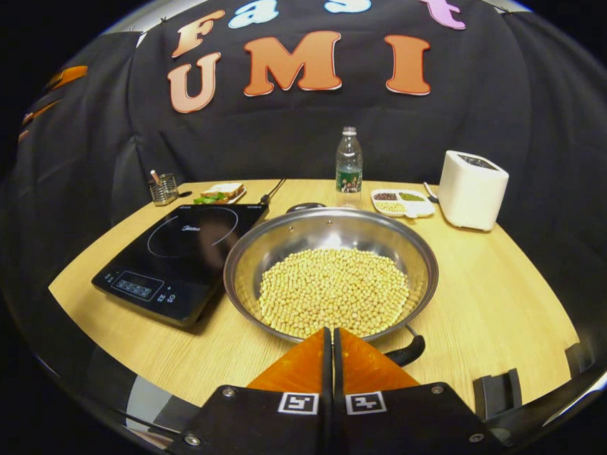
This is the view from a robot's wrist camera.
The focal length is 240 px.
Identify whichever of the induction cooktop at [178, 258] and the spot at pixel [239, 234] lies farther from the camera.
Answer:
The spot at pixel [239, 234].
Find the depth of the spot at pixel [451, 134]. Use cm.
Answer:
63.1cm.
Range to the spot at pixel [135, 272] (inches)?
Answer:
10.8in.
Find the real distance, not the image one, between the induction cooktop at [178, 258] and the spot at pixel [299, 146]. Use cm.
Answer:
64.0cm.
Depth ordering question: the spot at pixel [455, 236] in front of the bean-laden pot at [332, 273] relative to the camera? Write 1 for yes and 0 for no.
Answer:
0
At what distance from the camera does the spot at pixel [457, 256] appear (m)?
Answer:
0.342m.
